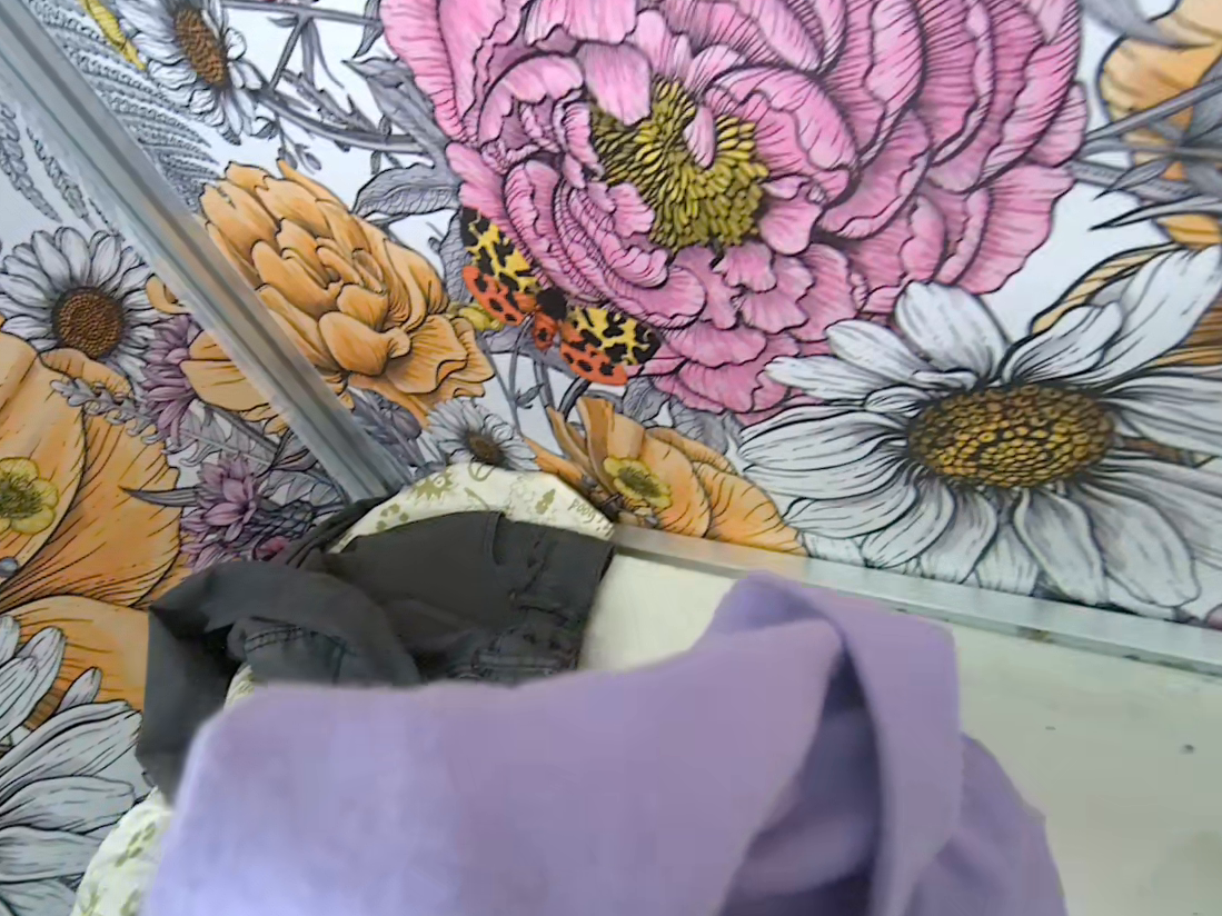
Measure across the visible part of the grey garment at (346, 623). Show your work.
Physical span ~ 35.4 cm
Edge pixels: (145, 686), (606, 542)
Apparent span = sqrt((606 - 145)**2 + (686 - 542)**2) = 483 px
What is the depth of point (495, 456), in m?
0.718
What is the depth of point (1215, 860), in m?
0.367
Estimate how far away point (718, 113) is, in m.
0.358
